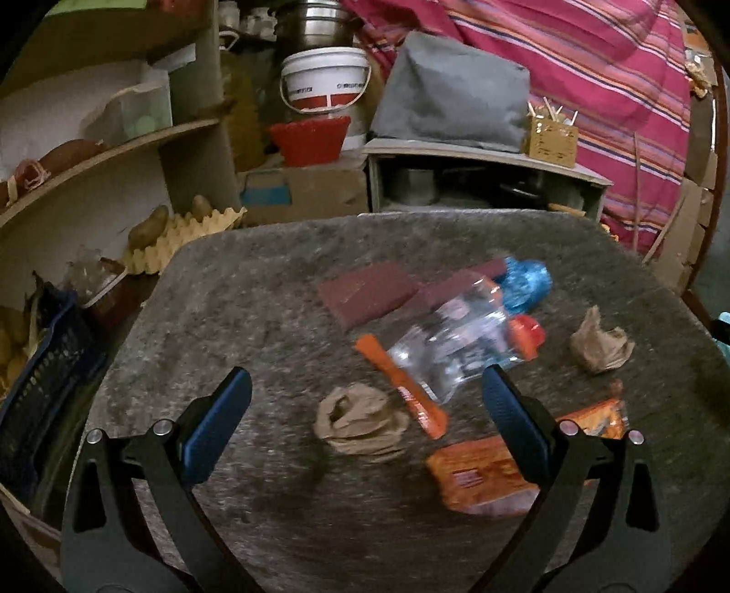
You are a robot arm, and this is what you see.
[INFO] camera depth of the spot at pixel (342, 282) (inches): 10.9
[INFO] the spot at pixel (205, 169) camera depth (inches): 24.6
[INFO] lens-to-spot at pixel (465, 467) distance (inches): 5.0
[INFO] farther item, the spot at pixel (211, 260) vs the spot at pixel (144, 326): spot at pixel (211, 260)
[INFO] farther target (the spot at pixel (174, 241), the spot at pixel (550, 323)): spot at pixel (174, 241)
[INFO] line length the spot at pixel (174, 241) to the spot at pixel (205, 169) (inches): 8.7
